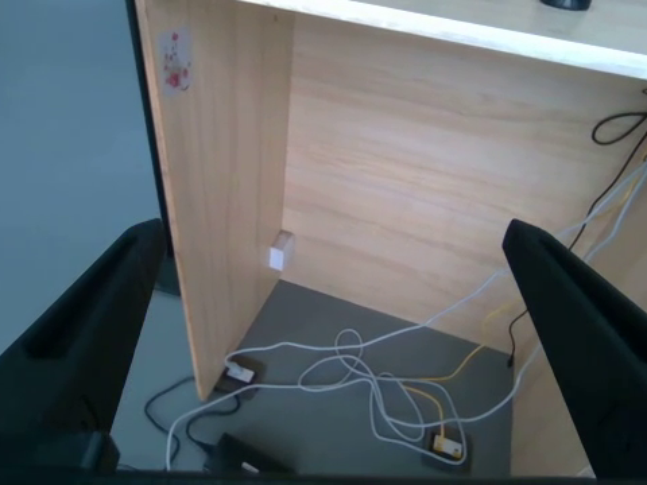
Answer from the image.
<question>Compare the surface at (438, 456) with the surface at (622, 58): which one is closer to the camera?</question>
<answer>the surface at (622, 58)</answer>
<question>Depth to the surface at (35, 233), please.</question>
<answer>approximately 1587 millimeters</answer>
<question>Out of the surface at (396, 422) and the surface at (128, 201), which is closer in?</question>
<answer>the surface at (396, 422)</answer>
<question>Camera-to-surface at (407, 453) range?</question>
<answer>approximately 1124 millimeters</answer>
